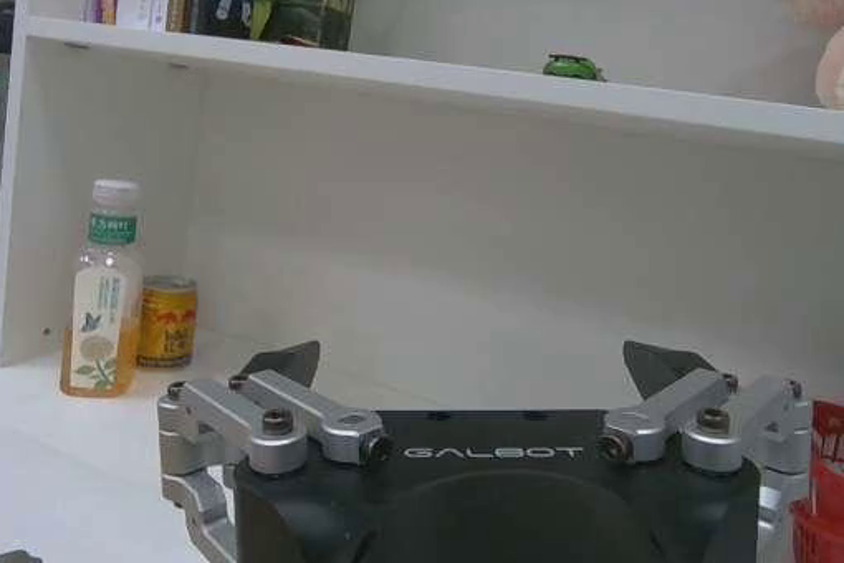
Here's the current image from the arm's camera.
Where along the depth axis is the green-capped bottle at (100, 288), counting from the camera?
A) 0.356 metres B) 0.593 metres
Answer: B
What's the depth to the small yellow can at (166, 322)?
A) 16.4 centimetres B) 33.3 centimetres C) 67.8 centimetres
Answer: C
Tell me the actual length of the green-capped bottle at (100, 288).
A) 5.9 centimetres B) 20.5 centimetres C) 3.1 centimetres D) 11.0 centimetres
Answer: B
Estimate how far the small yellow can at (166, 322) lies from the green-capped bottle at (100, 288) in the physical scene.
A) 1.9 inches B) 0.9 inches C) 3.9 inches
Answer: C
